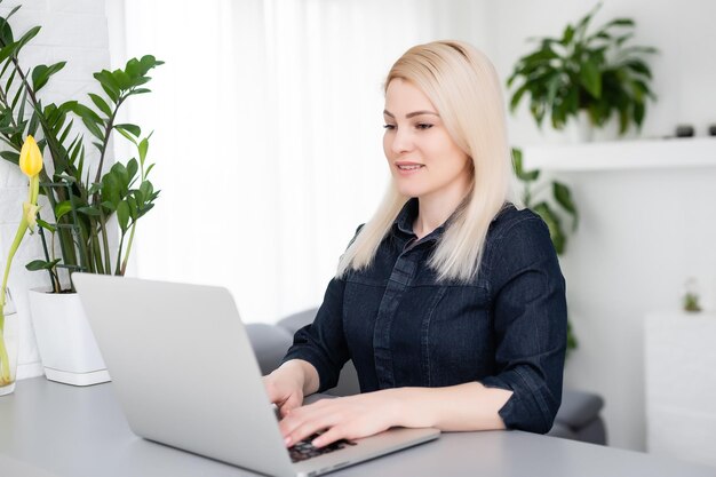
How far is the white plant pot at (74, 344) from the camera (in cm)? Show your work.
Edges: (53, 292), (79, 386)
Real span ≈ 21.6 cm
Apparent span = √((79 − 53)² + (386 − 292)²) = 98 px
Focal length ≈ 890 px
Depth = focal length × real span / apparent span = 890 × 21.6 / 98 = 196.2 cm
